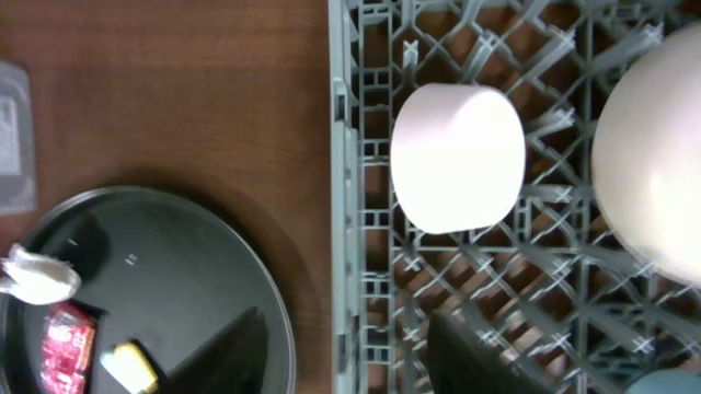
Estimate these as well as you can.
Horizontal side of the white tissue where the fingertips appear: right
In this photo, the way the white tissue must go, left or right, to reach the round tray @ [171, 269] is right.
